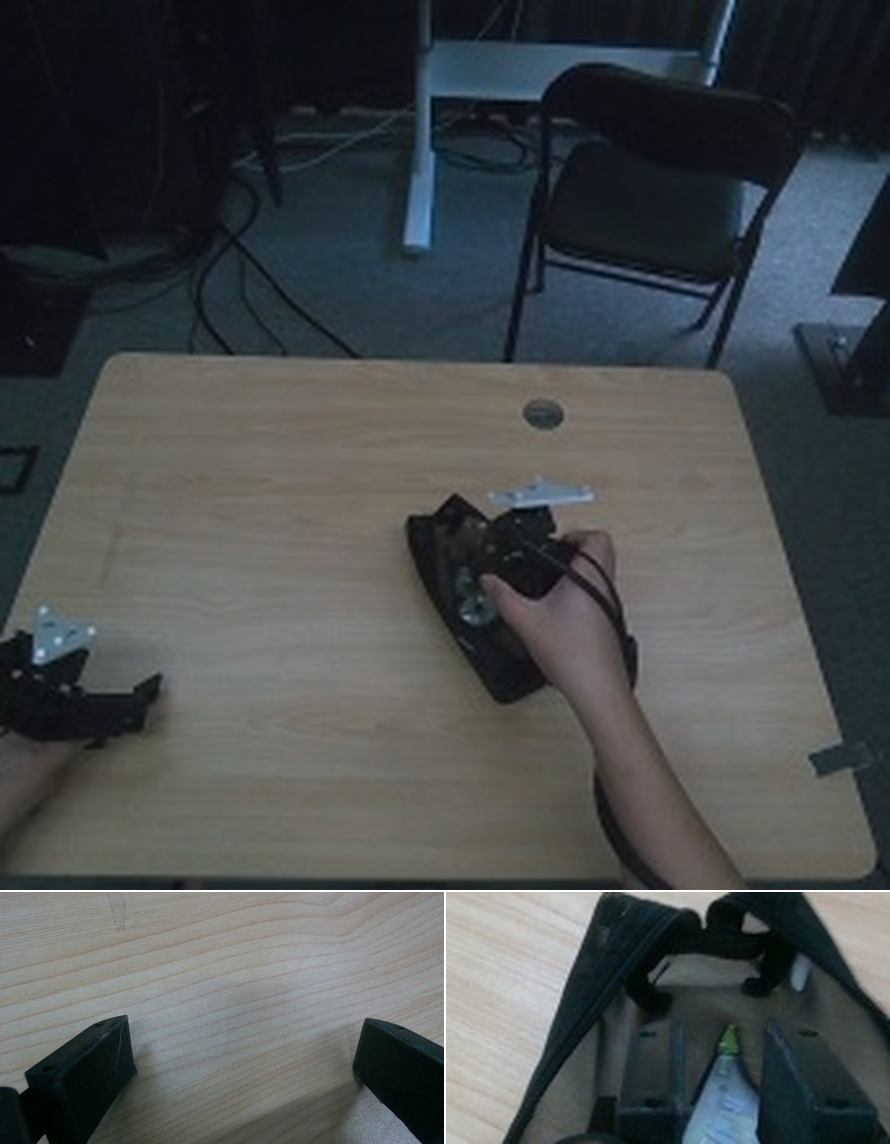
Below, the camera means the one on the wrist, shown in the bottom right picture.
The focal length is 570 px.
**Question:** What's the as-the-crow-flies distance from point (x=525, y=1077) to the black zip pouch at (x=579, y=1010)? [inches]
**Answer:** 3.4 inches.

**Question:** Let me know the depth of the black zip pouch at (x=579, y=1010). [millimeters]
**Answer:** 143 millimeters.

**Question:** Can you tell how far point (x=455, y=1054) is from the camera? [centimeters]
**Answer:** 22.6 centimeters.

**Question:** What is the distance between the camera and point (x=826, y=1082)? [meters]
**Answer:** 0.084 meters.

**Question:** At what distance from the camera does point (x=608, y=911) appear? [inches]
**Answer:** 6.9 inches.

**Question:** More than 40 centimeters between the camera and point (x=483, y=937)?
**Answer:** Nope.

